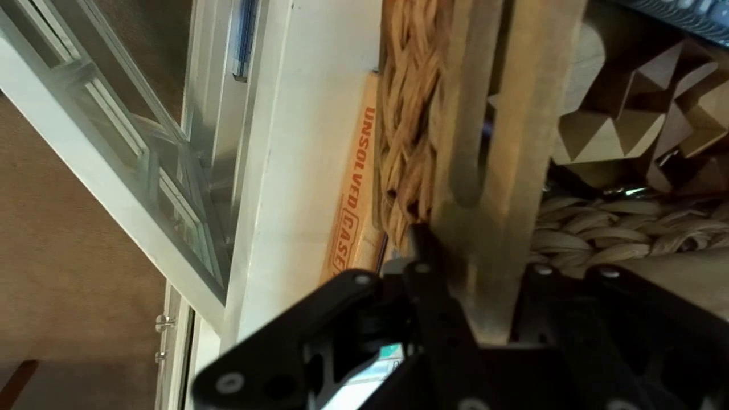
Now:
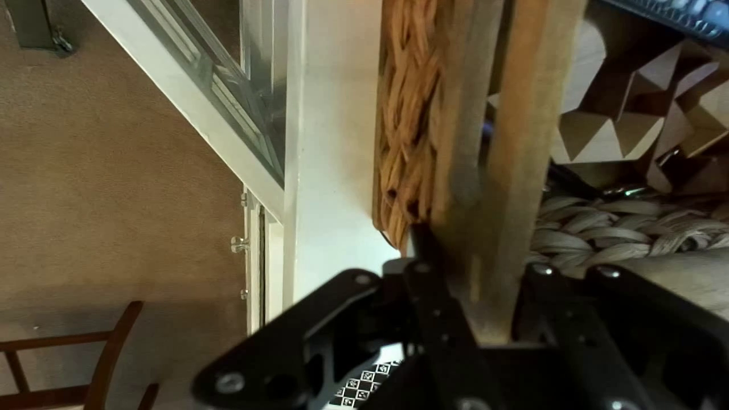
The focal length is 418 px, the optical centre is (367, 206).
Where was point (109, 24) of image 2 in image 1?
[73, 165]
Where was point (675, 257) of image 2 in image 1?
moved
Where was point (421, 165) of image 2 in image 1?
moved
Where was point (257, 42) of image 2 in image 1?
[201, 108]
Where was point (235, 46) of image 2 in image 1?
[177, 106]
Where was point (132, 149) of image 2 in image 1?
[50, 198]
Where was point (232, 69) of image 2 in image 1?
[170, 129]
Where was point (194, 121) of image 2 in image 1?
[143, 245]
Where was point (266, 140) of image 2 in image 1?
[205, 230]
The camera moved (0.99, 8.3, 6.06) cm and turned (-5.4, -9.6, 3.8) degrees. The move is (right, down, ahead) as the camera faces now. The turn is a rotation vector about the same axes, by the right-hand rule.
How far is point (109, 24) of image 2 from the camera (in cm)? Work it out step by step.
Same point in image 1: (73, 165)
Lens distortion: small
With the camera's turn undone = (73, 165) rotated by (5.4, 9.6, -3.8) degrees = (162, 146)
Shift in y = 146 − 24 = 122 px
Pixels from centre = 146 − 206 = -60 px
Depth = (focal length × move down − pixels from centre × move ahead) ÷ shift = (418 × 8.3 − (-60) × 6.06) ÷ 122 = (3469.4 − (-363.6)) ÷ 122 = 3833 ÷ 122 = 31.4 cm
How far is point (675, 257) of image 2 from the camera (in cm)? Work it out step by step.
Same point in image 1: it moved, so can't triangulate
Depth ≈ 20.6 cm
